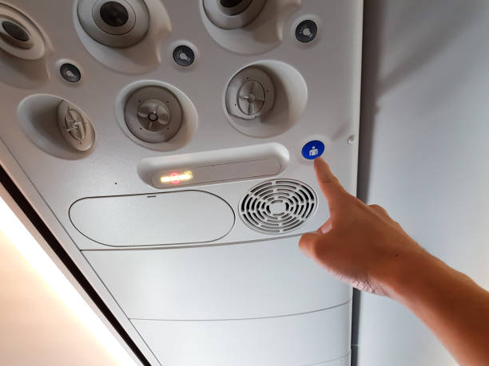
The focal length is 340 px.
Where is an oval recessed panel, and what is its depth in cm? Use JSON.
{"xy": [153, 218], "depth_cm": 41.5}
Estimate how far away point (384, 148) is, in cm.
38.2
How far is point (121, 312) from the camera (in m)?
0.543
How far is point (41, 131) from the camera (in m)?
0.370
